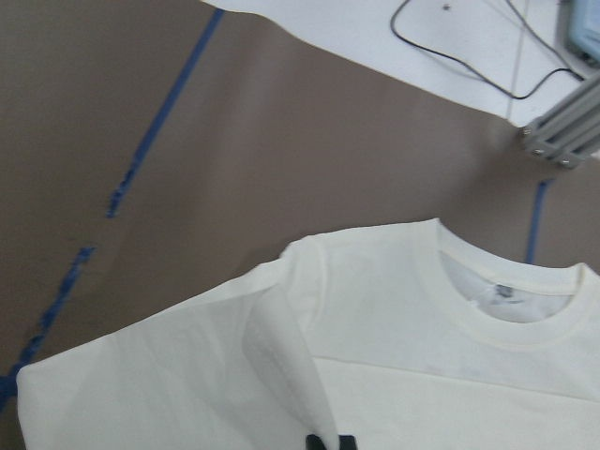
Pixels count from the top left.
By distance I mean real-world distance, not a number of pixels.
Measure how far pixel (232, 207) and pixel (108, 39) are from each other.
Answer:
20.4 cm
From the camera's point of view, is pixel (516, 55) more than 130 cm away?
Answer:
No
Now determine: pixel (12, 255) or pixel (232, 207), which is farther from the camera?
Answer:
Pixel (232, 207)
What's the difference between how far pixel (197, 47) is and how far pixel (125, 406) is from the camera?
Answer:
14.3 cm
Camera distance of pixel (108, 39)?
Answer:
42.0 cm
How far does the camera sit from pixel (582, 323)?
Answer:
43.1 cm
